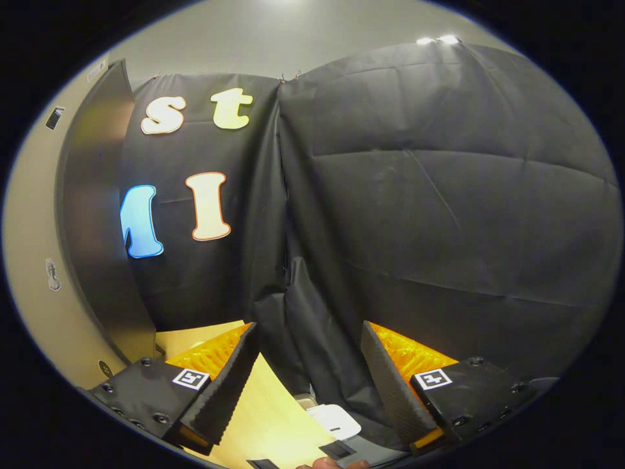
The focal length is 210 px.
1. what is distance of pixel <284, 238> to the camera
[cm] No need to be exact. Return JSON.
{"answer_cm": 89}
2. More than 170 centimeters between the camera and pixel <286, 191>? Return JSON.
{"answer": false}
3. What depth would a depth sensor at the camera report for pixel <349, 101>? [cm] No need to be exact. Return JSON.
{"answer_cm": 54}
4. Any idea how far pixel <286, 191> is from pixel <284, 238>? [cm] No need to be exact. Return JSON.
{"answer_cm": 23}
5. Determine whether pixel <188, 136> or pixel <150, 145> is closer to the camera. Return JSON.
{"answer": "pixel <150, 145>"}
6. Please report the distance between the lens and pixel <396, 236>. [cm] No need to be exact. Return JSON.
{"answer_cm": 49}
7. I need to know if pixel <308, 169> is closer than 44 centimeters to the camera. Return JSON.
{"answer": false}
